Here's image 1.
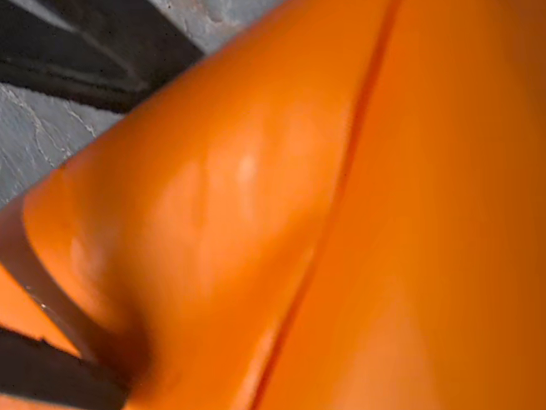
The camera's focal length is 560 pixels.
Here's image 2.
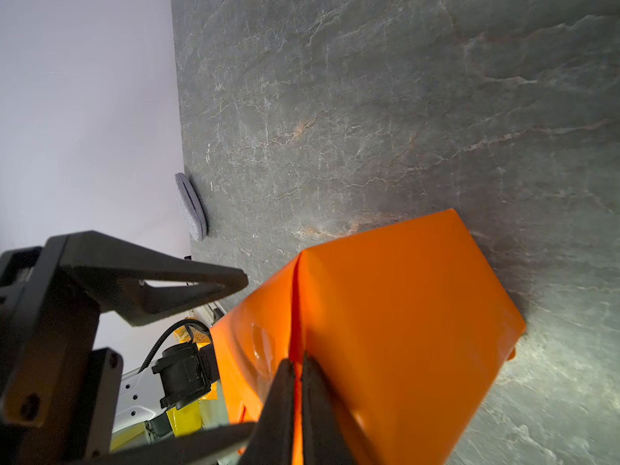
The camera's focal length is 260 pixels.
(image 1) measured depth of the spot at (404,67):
0.056 m
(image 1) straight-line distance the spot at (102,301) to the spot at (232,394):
0.024 m
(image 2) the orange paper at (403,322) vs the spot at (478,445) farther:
the spot at (478,445)
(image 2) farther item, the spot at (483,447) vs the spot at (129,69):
the spot at (129,69)
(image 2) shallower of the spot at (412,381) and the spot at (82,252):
the spot at (412,381)
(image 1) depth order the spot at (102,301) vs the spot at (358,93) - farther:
the spot at (102,301)
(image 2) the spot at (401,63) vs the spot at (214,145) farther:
the spot at (214,145)
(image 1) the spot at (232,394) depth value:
0.065 m
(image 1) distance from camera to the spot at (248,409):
0.064 m
